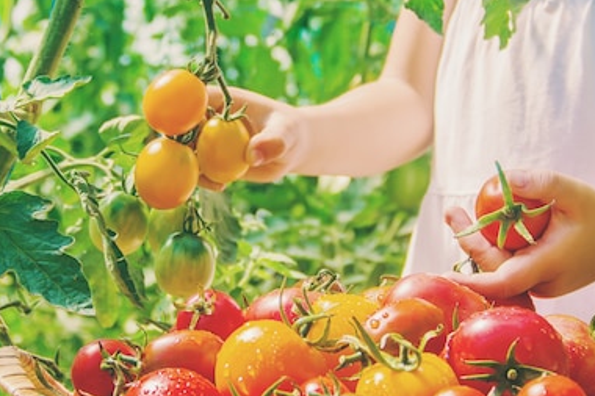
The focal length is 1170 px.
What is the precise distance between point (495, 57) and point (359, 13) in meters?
0.72

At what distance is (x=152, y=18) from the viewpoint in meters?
2.03

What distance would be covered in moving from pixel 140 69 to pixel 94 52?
0.16 meters

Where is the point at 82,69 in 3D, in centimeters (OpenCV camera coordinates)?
(-38, -23, 207)

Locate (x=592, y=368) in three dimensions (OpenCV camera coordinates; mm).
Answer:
(211, 122, 846)

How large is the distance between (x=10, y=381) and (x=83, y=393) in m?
0.07

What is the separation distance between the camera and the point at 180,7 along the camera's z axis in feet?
6.31

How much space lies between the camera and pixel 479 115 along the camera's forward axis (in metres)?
1.43

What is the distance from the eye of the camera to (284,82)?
200 centimetres

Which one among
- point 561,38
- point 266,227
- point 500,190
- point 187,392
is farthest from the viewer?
point 266,227

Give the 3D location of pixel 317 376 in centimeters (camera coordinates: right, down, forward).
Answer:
(1, 13, 83)

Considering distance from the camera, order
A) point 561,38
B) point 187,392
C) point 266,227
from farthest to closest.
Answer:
point 266,227 → point 561,38 → point 187,392

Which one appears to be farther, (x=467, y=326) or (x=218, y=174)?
(x=218, y=174)

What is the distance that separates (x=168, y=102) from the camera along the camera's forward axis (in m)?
1.02

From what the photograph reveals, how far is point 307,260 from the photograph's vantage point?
6.55ft

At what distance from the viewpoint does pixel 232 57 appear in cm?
205

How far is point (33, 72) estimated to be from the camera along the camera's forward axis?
100cm

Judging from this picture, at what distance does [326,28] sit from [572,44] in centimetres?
78

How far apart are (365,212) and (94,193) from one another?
1.05m

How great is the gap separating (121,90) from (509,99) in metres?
0.87

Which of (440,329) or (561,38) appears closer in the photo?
(440,329)

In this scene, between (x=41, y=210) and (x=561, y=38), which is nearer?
(x=41, y=210)

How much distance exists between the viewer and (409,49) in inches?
61.5
